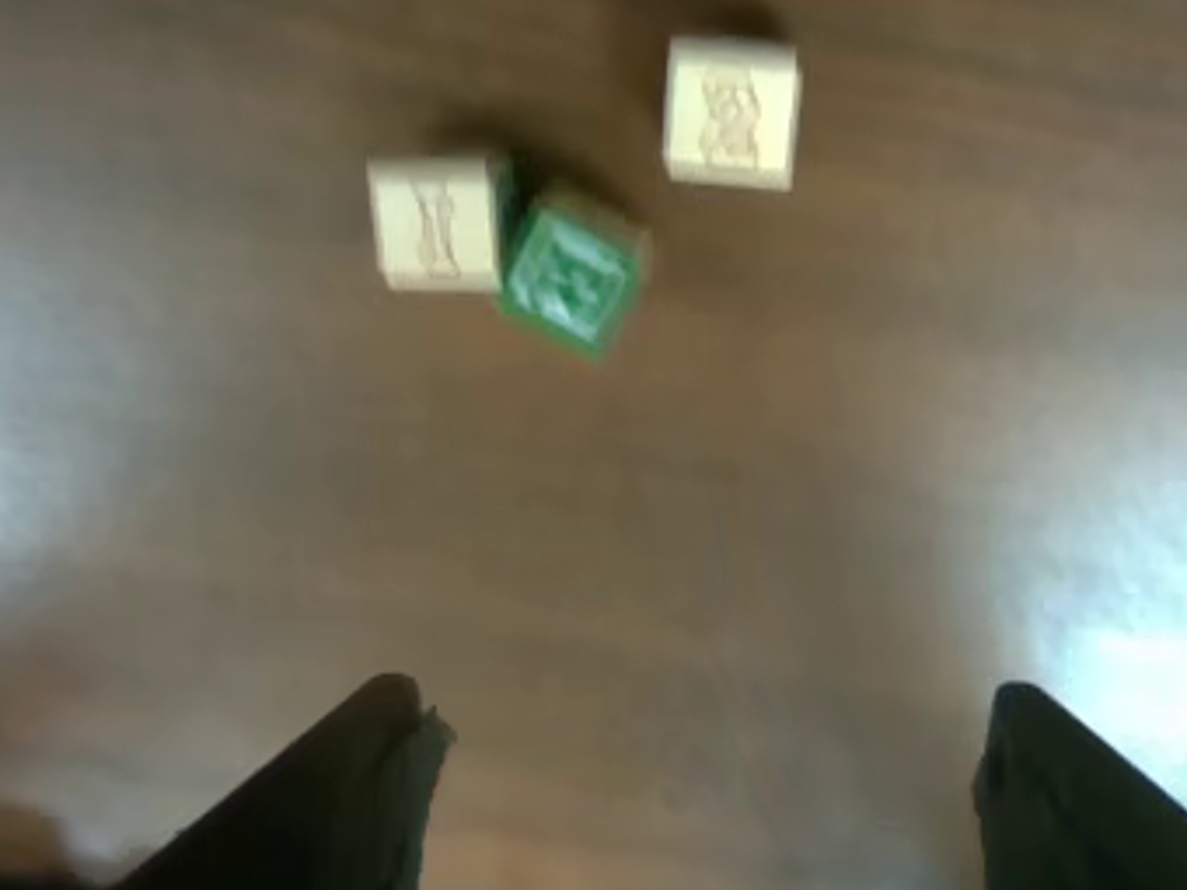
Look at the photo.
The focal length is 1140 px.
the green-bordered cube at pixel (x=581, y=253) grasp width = 3.4 cm
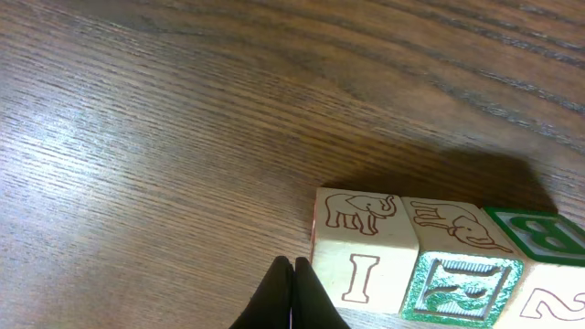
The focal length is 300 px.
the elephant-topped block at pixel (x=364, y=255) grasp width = 3.0 cm
